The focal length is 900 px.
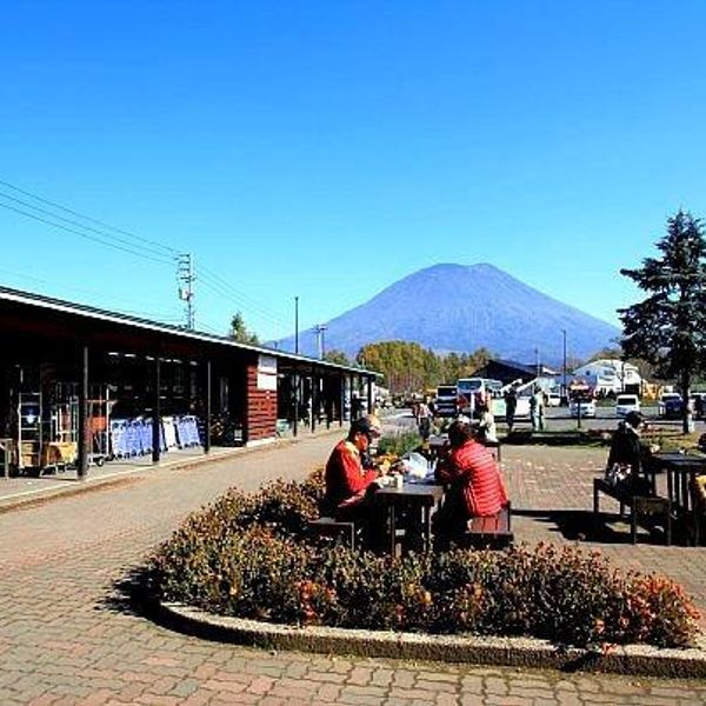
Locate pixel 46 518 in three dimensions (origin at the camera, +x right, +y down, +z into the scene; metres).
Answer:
(-3.76, 2.03, 11.02)

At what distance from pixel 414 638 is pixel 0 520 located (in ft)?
23.4

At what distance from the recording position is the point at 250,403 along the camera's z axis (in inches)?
995

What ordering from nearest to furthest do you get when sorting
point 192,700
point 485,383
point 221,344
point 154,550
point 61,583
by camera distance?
point 192,700
point 61,583
point 154,550
point 221,344
point 485,383

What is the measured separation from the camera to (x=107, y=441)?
1878 cm

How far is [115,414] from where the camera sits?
72.9 feet

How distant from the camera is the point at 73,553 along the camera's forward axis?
8.60 meters

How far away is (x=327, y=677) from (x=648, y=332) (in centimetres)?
2634

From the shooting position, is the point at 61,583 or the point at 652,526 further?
the point at 652,526

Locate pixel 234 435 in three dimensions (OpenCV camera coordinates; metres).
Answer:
(-3.29, 2.31, 25.02)

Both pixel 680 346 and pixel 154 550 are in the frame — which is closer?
pixel 154 550

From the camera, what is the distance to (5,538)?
375 inches

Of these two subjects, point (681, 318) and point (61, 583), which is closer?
point (61, 583)

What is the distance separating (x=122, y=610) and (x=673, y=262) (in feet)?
87.0

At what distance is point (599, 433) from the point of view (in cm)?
2917

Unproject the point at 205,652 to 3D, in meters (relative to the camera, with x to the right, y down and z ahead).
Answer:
(-0.89, 1.81, 5.43)

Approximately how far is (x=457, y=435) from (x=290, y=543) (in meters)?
1.75

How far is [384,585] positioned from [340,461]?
2012 millimetres

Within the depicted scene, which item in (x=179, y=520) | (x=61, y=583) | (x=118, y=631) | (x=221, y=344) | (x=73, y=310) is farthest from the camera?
(x=221, y=344)

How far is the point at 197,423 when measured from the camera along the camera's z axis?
24078 millimetres

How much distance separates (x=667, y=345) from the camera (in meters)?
29.0

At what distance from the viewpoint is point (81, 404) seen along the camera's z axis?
14.9 metres

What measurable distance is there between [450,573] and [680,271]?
84.6 feet
